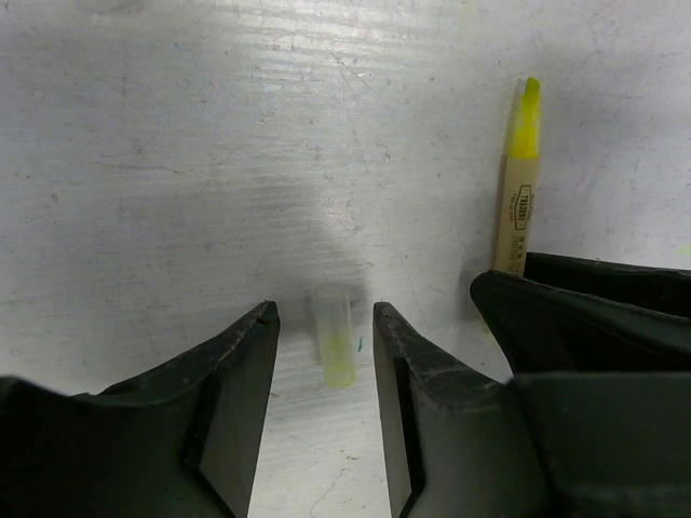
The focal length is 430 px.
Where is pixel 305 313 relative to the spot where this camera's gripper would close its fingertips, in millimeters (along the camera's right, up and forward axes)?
(-7, -2, 6)

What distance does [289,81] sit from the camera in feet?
0.403

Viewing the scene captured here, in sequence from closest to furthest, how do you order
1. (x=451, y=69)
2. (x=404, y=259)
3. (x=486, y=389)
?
(x=486, y=389) → (x=451, y=69) → (x=404, y=259)

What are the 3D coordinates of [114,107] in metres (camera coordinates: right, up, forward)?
(-0.059, 0.042, 0.112)

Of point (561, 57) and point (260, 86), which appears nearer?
point (260, 86)

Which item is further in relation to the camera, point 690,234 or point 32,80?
point 690,234

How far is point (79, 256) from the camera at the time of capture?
125 millimetres

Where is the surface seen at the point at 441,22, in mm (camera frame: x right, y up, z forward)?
(32, 74, 129)

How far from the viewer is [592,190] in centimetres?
17.3

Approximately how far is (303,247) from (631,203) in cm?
14.6

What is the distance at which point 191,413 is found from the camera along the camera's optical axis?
6.9cm

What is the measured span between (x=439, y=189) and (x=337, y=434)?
11.3cm

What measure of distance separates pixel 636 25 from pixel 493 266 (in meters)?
0.098

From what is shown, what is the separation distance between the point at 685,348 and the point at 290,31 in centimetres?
12.9

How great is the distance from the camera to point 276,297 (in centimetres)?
15.0

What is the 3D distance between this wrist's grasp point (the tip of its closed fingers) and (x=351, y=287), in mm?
15

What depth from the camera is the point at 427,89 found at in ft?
0.445

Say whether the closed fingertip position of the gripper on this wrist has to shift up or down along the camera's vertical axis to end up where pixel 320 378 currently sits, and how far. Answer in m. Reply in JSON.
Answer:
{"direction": "down", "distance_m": 0.030}

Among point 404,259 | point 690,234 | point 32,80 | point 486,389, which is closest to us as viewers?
point 486,389

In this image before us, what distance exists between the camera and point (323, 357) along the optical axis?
16.6 centimetres

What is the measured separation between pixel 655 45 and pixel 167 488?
20.5 centimetres

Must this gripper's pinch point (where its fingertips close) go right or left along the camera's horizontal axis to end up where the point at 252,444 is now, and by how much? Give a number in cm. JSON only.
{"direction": "left", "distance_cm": 1.8}

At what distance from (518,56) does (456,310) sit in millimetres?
97

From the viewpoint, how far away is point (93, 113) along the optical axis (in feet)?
0.365

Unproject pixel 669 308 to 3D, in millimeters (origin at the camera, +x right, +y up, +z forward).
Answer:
(105, -14, 132)

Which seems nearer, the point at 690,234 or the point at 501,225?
the point at 501,225

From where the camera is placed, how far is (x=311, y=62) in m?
0.122
